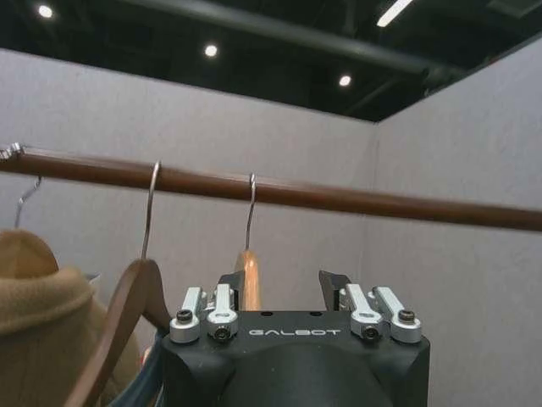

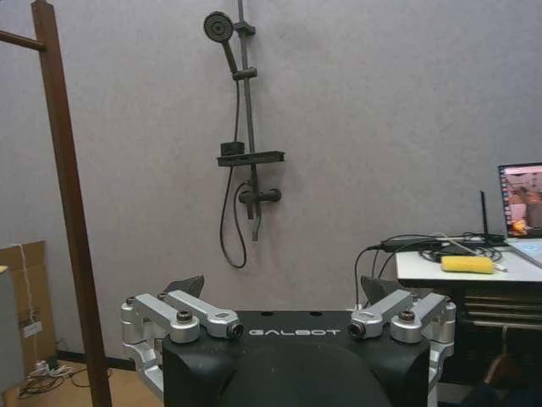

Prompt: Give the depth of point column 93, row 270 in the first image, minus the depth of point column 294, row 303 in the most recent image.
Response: 0.37 meters

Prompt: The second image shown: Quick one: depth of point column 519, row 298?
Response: approximately 0.82 meters

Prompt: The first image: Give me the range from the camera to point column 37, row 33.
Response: approximately 2.99 meters

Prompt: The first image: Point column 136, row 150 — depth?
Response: approximately 1.98 meters

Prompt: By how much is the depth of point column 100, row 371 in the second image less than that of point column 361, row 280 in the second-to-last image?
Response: 1.30 meters

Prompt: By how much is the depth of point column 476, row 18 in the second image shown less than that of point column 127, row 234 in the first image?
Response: 0.77 meters

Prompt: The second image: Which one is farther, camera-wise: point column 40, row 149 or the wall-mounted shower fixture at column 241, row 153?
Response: point column 40, row 149

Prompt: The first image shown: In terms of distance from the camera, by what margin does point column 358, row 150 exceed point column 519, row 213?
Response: approximately 1.98 meters

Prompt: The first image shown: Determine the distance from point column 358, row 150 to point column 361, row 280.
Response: approximately 0.89 meters

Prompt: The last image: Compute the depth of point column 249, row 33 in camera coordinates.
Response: approximately 1.42 meters

